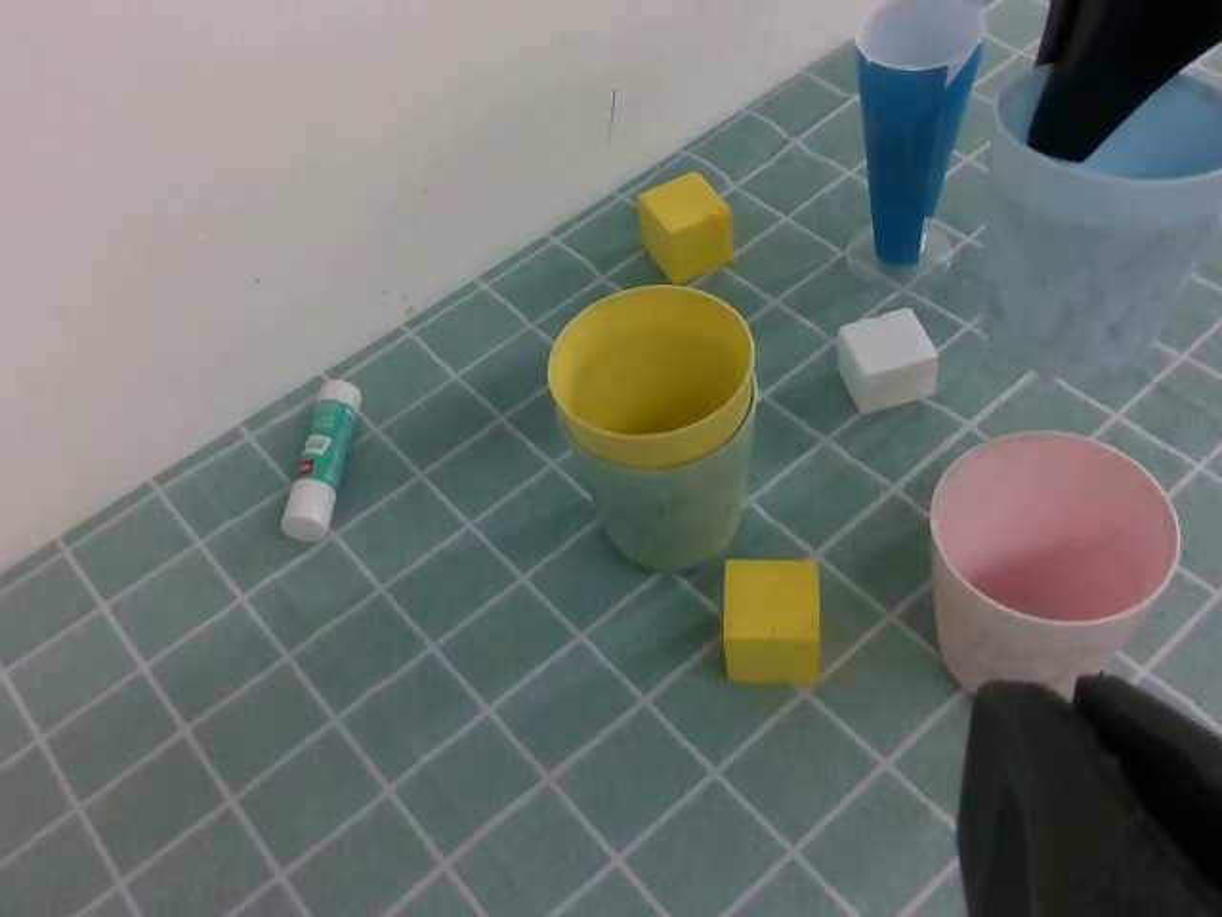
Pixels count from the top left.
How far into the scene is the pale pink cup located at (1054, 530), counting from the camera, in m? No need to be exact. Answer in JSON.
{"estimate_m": 0.44}
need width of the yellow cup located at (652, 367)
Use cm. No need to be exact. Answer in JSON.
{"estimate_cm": 8}
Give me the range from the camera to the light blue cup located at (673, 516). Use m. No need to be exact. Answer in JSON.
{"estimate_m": 0.45}
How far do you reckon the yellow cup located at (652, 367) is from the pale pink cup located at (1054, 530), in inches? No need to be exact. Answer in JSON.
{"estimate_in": 7}
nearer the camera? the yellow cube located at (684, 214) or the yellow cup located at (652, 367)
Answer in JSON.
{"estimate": "yellow cup"}
